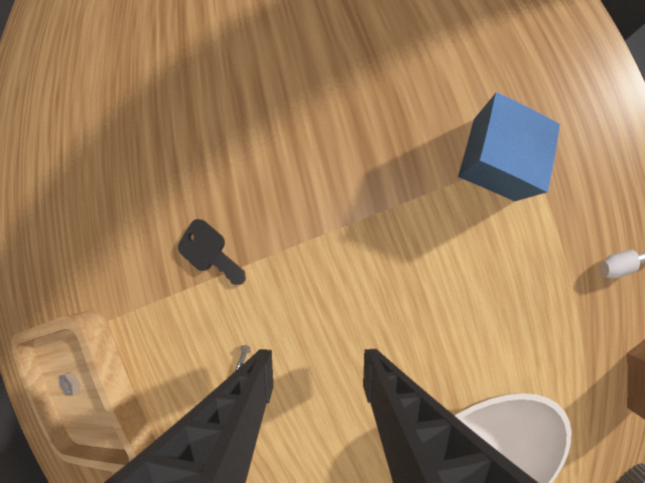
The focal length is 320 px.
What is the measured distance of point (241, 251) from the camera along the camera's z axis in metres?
0.151

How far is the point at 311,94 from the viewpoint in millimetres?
147

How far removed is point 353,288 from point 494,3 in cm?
18.5

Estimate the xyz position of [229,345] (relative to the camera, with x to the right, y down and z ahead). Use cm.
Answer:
(-4.8, 5.3, 15.2)

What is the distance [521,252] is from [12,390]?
45.0 cm

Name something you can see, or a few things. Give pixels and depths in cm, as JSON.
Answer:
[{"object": "plug", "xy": [622, 264], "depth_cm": 11.1}, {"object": "key", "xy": [209, 251], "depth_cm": 15.0}, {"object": "nut", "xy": [73, 382], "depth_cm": 16.1}, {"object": "tray", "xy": [84, 412], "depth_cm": 16.8}, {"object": "block", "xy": [510, 149], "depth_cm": 10.3}, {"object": "bolt", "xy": [243, 355], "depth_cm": 14.7}]

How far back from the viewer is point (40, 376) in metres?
0.173

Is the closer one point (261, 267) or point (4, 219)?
point (261, 267)

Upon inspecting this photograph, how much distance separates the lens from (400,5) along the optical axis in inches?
5.51

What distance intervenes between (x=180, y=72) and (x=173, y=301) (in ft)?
0.436

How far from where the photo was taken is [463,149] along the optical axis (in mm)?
136

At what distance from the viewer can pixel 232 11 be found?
0.505 ft

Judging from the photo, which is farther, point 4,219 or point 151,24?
point 4,219

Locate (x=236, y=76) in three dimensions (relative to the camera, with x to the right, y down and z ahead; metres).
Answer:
(-0.047, -0.090, 0.153)

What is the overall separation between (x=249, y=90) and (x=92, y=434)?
0.880ft

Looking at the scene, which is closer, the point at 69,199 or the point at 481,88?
the point at 481,88

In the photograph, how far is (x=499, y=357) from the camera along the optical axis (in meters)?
0.133

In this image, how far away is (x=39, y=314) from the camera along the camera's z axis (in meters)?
0.178
